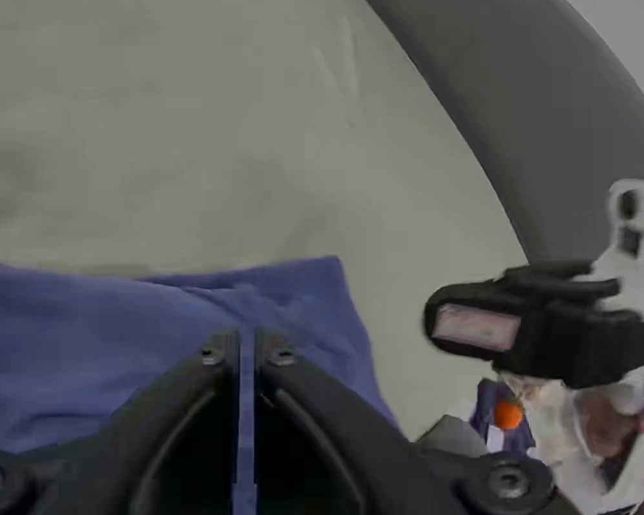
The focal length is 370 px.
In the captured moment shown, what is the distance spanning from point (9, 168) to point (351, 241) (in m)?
0.339

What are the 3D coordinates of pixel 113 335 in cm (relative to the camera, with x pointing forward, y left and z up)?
(19.5, 12.1, -5.2)

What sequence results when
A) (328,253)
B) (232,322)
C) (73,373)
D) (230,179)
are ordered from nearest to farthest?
(73,373) → (232,322) → (230,179) → (328,253)

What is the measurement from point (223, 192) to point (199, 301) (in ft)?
0.365

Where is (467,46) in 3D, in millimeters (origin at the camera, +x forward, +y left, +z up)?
(932, -469, 591)

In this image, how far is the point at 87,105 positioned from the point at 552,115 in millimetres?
1027

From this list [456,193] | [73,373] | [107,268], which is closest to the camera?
[73,373]

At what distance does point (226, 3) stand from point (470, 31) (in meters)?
0.810

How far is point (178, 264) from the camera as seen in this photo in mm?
253

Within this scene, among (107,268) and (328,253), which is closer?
(107,268)

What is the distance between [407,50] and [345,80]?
0.633 metres

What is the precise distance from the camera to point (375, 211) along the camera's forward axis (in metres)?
0.477

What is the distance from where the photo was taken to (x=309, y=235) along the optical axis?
14.49 inches

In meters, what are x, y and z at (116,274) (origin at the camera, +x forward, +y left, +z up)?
(0.216, 0.133, -0.016)

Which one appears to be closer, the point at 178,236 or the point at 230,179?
the point at 178,236

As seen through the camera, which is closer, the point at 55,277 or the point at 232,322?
the point at 55,277

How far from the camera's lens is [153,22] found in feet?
1.073

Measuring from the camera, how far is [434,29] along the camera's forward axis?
99.3cm

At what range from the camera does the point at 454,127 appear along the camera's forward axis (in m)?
0.998

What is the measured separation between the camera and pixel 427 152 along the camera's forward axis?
0.728 metres

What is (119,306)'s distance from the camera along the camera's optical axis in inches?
7.94

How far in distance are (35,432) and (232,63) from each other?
1.405ft

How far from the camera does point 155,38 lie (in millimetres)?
320
